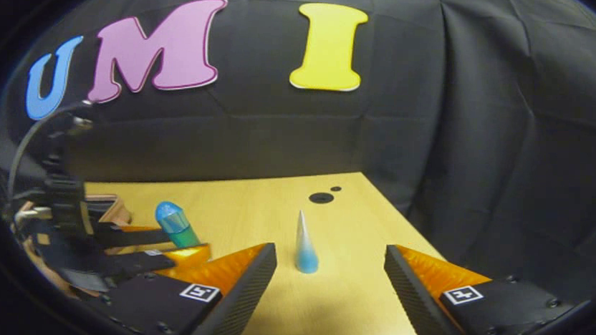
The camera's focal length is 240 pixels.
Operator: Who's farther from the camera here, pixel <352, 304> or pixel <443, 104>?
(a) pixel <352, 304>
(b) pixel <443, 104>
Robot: (b) pixel <443, 104>
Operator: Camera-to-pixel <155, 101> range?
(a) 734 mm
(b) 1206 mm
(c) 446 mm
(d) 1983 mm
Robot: (c) 446 mm
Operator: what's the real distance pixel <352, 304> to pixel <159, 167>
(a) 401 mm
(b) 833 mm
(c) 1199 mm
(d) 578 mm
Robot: (d) 578 mm
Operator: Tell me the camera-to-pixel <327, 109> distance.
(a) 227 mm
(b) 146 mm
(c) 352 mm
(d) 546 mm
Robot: (d) 546 mm
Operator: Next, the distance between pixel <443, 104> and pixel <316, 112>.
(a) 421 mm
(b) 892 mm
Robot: (a) 421 mm
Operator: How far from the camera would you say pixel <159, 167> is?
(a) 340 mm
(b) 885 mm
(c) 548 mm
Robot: (c) 548 mm
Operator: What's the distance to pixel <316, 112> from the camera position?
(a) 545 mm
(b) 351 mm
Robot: (a) 545 mm
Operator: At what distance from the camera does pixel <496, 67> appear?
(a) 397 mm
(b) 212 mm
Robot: (a) 397 mm
